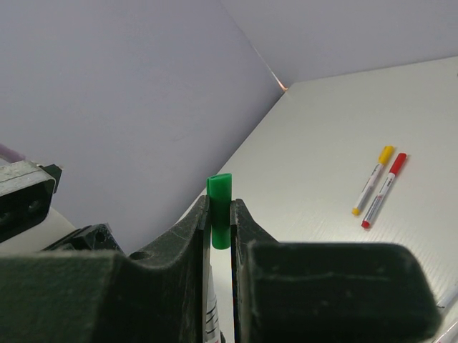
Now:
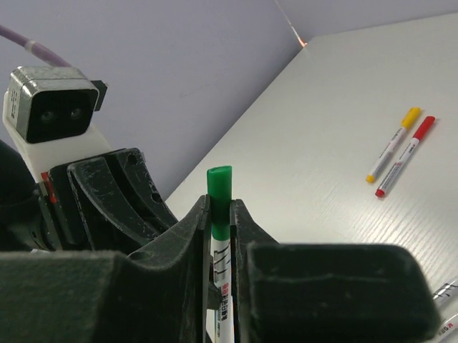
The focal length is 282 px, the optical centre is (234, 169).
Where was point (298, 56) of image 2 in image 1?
[280, 100]
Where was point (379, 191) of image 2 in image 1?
[365, 223]
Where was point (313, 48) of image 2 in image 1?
[293, 93]
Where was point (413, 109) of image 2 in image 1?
[387, 147]
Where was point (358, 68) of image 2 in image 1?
[335, 111]
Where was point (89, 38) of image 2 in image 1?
[88, 90]
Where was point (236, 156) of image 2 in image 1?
hidden
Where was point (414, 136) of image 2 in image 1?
[390, 171]
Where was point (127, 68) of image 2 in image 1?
[123, 116]
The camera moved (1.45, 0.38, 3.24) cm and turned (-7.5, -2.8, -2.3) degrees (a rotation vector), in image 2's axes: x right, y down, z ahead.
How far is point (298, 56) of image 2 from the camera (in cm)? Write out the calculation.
In image 1: (280, 100)
Lens distortion: small
With the camera's turn undone = (280, 100) rotated by (7.5, 2.8, 2.3) degrees = (300, 61)
Shift in y = 61 − 56 = 5 px, too small to triangulate
Depth by eye ≈ 80.2 cm
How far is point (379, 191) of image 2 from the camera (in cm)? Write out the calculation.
In image 1: (365, 223)
Lens distortion: small
With the camera's turn undone = (365, 223) rotated by (7.5, 2.8, 2.3) degrees = (378, 192)
Shift in x = 378 − 379 = -1 px, too small to triangulate
Depth by eye ≈ 37.4 cm
